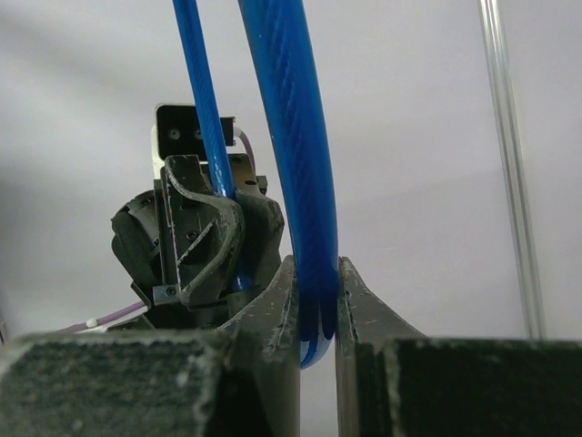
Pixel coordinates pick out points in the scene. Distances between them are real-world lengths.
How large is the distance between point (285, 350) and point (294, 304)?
0.101ft

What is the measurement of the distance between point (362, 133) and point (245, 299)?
2.004 feet

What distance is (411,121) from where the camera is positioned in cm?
78.6

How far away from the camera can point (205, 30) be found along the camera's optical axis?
70.3 centimetres

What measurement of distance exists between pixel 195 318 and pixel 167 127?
0.492 ft

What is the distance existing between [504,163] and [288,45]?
895mm

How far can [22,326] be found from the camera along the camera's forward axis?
0.653m

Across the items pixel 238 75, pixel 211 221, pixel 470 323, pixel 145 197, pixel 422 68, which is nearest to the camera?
pixel 211 221

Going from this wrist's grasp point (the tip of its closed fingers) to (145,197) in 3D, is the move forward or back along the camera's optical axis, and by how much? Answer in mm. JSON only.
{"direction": "forward", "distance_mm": 191}

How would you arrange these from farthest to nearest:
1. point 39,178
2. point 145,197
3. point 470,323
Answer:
1. point 470,323
2. point 39,178
3. point 145,197

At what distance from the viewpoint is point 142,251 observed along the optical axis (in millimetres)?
336

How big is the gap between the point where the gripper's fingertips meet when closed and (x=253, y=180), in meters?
0.121

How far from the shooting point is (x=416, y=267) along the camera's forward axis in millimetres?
805

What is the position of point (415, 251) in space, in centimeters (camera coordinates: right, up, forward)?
(26.1, -7.0, 80.3)

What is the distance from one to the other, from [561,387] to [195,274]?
21.2 centimetres

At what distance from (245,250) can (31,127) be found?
605 millimetres

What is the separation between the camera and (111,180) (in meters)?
0.672

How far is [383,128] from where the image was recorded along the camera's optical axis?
774mm

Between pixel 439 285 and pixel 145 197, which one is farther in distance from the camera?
pixel 439 285

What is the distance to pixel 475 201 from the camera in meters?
0.829

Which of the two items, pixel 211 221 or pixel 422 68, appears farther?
pixel 422 68

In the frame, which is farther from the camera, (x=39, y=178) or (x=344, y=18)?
(x=344, y=18)

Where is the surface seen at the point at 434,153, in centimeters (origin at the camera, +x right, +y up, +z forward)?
(30.1, 13.6, 80.1)

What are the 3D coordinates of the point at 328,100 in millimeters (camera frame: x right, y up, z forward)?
(73, 226, 748)

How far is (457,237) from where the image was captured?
82.3cm

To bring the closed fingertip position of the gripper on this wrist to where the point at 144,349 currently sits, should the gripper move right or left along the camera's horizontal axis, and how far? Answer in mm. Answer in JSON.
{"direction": "left", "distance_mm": 24}

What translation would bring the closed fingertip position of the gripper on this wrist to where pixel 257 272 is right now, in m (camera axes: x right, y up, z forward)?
(-0.028, -0.010, 0.059)
